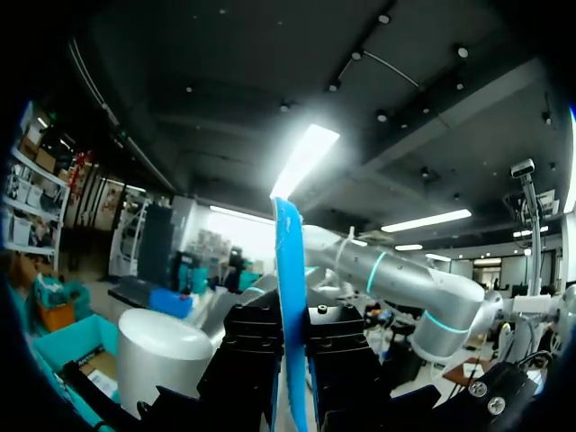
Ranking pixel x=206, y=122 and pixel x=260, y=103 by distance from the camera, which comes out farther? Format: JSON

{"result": "pixel x=206, y=122"}

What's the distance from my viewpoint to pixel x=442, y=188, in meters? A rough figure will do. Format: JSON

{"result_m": 2.7}

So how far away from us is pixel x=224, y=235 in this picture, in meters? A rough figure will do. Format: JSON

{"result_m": 4.9}

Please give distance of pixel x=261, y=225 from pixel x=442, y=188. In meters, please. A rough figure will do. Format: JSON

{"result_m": 4.5}

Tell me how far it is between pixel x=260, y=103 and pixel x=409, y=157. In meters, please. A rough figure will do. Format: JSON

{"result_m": 2.3}

